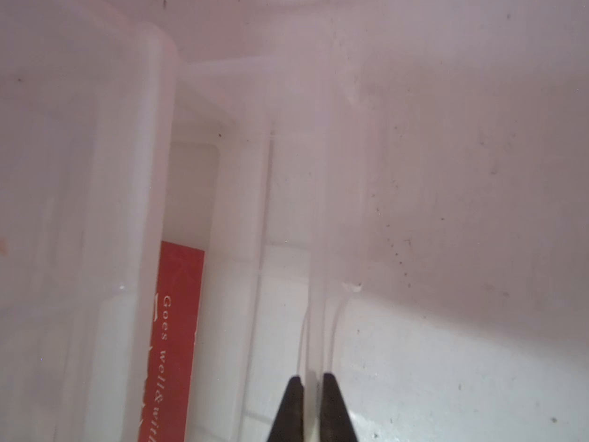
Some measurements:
### Length of the straight line joining pixel 565,204 and pixel 535,63, in centimeters? Format: JSON
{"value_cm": 5.6}

### From this vantage point, how far off is pixel 201,11, in centimeters? Format: JSON
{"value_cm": 18.6}

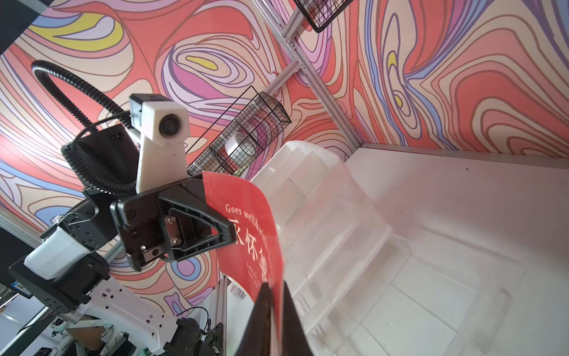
### Length of the straight line joining pixel 40,279 and pixel 126,246, in centimeters? Format: JSON
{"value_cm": 34.4}

### From this vantage point, how far off is pixel 40,279, in centimeters? Format: JSON
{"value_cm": 33.3}

